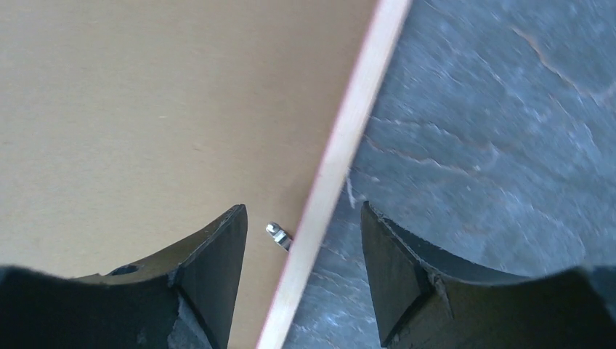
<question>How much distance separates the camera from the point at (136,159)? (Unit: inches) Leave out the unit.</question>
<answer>7.7</answer>
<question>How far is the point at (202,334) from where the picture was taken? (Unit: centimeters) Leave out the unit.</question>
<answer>8.4</answer>
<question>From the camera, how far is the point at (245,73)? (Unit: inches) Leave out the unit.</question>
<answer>7.5</answer>
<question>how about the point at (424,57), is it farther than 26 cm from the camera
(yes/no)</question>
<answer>no</answer>
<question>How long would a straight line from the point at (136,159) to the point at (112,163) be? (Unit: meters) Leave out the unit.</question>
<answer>0.015</answer>
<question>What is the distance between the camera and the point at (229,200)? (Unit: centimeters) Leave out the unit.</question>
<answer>20.3</answer>
